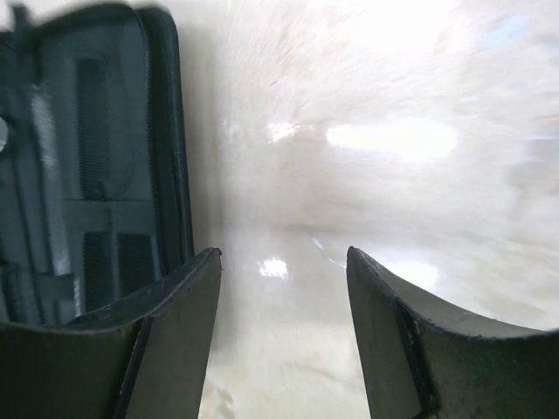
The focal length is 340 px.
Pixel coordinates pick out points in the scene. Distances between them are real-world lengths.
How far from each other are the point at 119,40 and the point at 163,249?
11.1 centimetres

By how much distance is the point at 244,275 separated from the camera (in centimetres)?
22.6

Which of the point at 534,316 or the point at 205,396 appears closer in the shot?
the point at 534,316

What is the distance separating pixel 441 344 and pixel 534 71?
0.207 meters

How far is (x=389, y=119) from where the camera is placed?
20.3cm

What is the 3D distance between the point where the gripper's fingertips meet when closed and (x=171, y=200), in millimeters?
75

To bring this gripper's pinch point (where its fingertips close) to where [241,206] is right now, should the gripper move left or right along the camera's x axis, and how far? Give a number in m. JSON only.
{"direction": "left", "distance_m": 0.027}

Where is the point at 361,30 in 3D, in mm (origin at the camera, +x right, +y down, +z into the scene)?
(43, -105, 195)

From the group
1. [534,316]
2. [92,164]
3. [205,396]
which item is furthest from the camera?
[205,396]

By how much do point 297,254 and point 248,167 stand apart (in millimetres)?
63

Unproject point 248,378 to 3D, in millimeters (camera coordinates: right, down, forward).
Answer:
(-27, 115, 240)

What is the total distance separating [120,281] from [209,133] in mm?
101

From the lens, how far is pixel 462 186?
0.209 metres

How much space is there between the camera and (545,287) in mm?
218

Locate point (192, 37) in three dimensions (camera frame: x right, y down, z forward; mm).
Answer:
(-55, -104, 200)

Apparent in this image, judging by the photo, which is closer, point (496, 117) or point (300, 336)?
point (496, 117)

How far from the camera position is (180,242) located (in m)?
0.185

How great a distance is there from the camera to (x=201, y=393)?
0.115 m

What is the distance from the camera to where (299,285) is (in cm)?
22.5

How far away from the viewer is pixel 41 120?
0.662 feet

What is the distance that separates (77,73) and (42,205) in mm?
84

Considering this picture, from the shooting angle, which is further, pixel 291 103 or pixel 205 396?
pixel 205 396

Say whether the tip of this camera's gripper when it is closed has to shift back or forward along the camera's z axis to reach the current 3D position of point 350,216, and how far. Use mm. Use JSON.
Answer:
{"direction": "forward", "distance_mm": 66}

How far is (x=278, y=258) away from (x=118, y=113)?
12.6 centimetres

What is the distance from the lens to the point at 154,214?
0.189 metres

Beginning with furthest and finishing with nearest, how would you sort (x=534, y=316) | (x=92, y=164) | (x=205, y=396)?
(x=205, y=396), (x=534, y=316), (x=92, y=164)

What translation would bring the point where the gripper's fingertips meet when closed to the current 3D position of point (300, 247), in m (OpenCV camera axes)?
(0.011, 0.003, 0.071)
